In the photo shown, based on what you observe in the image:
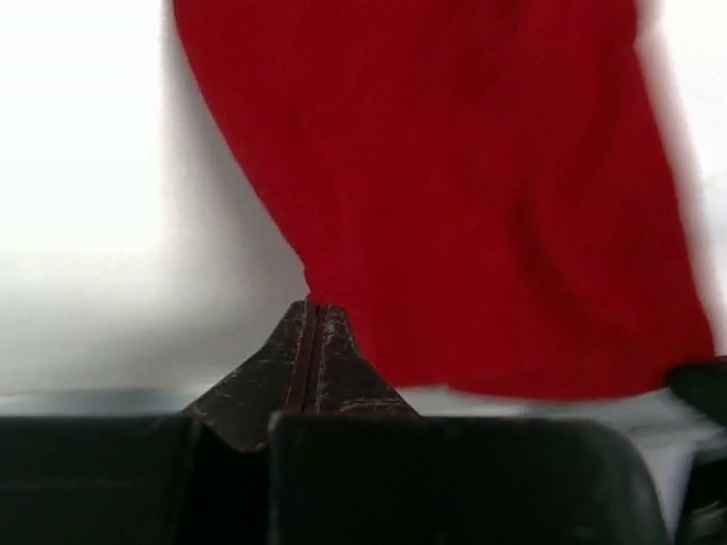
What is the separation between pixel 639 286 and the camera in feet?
0.824

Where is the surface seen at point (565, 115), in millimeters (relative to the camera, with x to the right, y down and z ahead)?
(87, -68, 258)

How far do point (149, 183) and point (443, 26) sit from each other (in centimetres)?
12.7

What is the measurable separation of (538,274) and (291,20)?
14.0 centimetres

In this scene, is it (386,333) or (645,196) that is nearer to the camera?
(386,333)

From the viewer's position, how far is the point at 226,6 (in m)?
0.203

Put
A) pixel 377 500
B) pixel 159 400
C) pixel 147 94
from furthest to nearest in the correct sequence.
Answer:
pixel 159 400 → pixel 147 94 → pixel 377 500

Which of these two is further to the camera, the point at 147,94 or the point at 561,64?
the point at 561,64

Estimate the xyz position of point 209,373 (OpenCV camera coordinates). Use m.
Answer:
(-0.061, 0.040, 0.236)

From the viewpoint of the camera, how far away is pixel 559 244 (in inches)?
9.87

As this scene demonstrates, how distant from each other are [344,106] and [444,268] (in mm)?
74

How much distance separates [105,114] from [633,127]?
0.732 ft

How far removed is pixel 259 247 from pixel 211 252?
0.019 meters

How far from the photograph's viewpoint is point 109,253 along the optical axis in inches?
8.32

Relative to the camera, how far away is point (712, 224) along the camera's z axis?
34.8 centimetres

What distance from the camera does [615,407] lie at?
1.113 ft

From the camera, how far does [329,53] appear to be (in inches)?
8.53

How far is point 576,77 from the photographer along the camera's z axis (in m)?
0.262

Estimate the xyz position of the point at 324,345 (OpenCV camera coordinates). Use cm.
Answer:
(-0.7, 1.4, 11.1)

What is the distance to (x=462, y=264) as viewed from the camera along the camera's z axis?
24.1 cm

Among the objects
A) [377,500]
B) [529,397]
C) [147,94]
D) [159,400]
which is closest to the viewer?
[377,500]

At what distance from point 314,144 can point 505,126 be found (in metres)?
0.081

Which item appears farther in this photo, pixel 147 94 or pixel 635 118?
pixel 635 118
